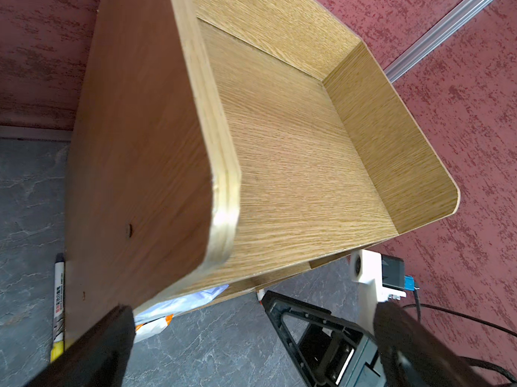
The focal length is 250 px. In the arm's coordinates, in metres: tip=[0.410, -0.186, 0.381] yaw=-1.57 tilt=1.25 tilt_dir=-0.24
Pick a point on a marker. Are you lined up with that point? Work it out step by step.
Marker: at (58, 320)
Spot straight below the gripper: (200, 335)
Gap right in the picture ≈ -0.055 m
Gap up in the picture ≈ 0.051 m
Picture right, in the arm's axes = (cos(yaw), sin(yaw)) = (cos(-1.57), sin(-1.57)) = (0.001, -1.000)
Picture up, in the arm's axes = (-sin(yaw), cos(yaw)) = (1.000, 0.001)
Move = gap right * picture right + gap up * picture up = -0.055 * (0.001, -1.000) + 0.051 * (1.000, 0.001) = (0.051, 0.055) m
New position = tip + move = (0.410, -0.186) + (0.051, 0.055) = (0.461, -0.131) m
Distance to move = sqrt(0.051^2 + 0.055^2) = 0.075 m
Lined up (within 0.02 m)? 0.075 >= 0.02, so no
